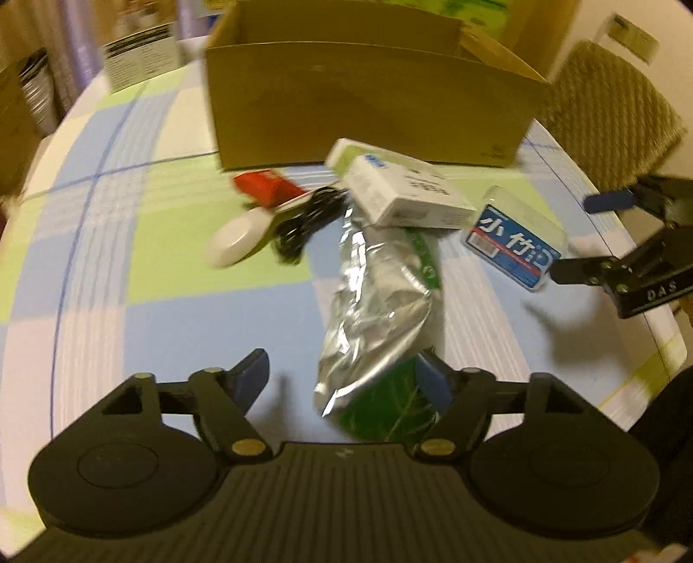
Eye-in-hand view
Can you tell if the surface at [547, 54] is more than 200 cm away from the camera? no
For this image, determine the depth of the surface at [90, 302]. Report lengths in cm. about 20.2 cm
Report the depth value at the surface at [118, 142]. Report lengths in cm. about 30.5 cm
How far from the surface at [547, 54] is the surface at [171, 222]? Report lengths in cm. about 114.9 cm
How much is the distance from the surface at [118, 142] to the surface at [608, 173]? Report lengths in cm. about 106.0 cm
